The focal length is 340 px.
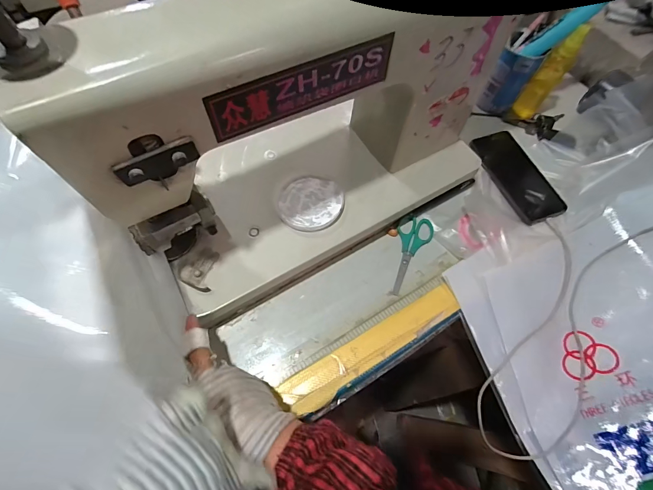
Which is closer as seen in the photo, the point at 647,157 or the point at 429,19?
the point at 429,19

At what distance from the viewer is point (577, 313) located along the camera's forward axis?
49.2cm

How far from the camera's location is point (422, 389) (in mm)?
806

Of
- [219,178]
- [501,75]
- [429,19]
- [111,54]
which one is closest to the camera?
[111,54]

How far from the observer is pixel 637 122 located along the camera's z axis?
1.513ft

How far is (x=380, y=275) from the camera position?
1.529ft

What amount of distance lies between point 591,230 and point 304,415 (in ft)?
1.619

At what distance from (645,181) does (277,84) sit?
1.851ft

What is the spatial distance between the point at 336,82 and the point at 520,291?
0.374 m

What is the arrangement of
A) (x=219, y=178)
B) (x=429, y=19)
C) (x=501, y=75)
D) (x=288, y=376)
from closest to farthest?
1. (x=429, y=19)
2. (x=288, y=376)
3. (x=219, y=178)
4. (x=501, y=75)

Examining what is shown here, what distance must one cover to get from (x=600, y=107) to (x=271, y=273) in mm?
525

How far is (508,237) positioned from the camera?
0.472 metres

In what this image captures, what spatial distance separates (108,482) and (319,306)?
289 mm

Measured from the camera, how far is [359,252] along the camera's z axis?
1.578ft

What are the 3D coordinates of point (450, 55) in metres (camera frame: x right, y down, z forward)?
(0.124, -0.189, 0.336)

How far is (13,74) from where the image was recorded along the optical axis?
7.69 inches

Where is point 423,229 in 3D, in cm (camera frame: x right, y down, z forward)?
(14.4, -2.3, 49.8)

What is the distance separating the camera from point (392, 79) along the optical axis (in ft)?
1.046

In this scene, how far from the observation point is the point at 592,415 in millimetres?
462

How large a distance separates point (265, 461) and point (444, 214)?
1.303ft

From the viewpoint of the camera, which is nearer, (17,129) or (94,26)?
(17,129)

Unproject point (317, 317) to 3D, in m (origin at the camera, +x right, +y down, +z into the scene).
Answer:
(-0.011, 0.095, 0.437)

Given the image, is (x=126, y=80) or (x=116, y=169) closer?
(x=126, y=80)
